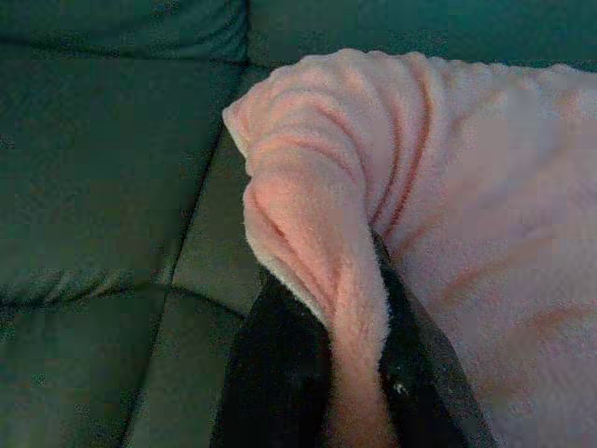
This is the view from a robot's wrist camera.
Looking at the spot at x=477, y=284 and the spot at x=72, y=240, the camera sits closer to the spot at x=477, y=284.
The depth of the spot at x=543, y=259 is 9 cm.
Of the spot at x=427, y=88 and the spot at x=64, y=116, the camera is farther from the spot at x=64, y=116.
In this image, the depth of the spot at x=409, y=122 is roughly 11 cm.
The direct distance between the spot at x=108, y=129 and the spot at x=409, y=122 works out to 35 cm.
